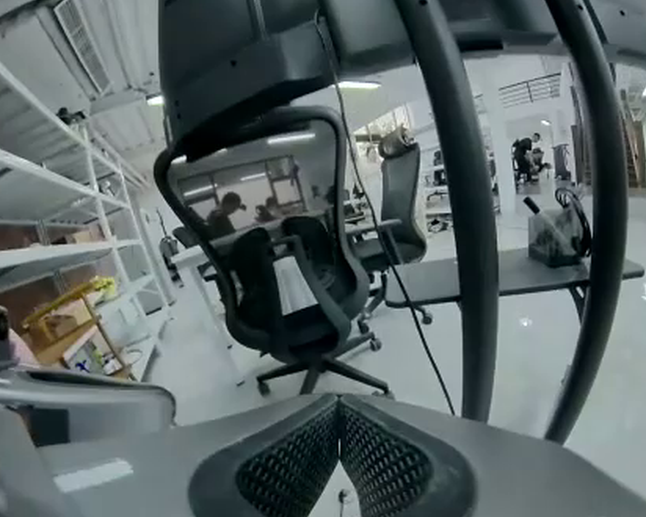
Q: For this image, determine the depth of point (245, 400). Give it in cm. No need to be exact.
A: 107 cm.
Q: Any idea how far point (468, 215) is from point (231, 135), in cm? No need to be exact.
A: 53 cm.
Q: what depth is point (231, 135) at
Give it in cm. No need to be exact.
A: 52 cm.
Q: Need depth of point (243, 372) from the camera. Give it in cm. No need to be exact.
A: 131 cm.
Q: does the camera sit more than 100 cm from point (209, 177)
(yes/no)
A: No.
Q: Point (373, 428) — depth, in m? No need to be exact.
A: 0.08 m.
